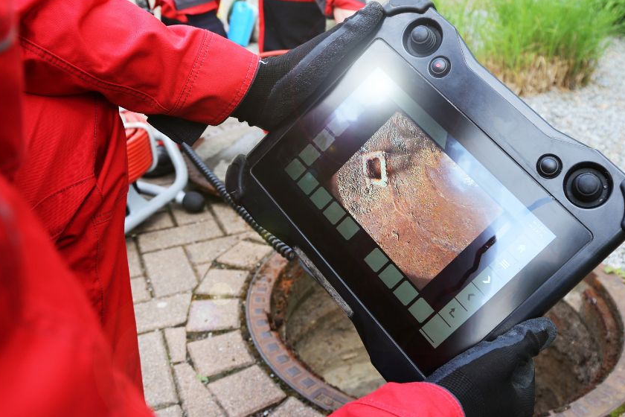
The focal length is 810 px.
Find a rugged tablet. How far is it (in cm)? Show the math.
Position in the image: (434, 196)
Endpoints: (273, 132), (597, 260)
Apparent size = sqrt((597 - 273)**2 + (260 - 132)**2) = 348 px
Real size ~ 28.7 cm
Distance = focal length * real size / apparent size = 810 * 28.7 / 348 = 66.8 cm
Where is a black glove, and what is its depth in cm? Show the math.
Position in the image: (287, 77)
Endpoints: (175, 141), (382, 19)
Apparent size = sqrt((382 - 175)**2 + (141 - 19)**2) = 240 px
Real size ~ 20.5 cm
Distance = focal length * real size / apparent size = 810 * 20.5 / 240 = 69.2 cm
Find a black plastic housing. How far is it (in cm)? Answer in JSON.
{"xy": [508, 138], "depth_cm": 65.0}
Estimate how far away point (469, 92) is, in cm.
66.5
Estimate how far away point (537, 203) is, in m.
0.633
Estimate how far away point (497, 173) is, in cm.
64.6
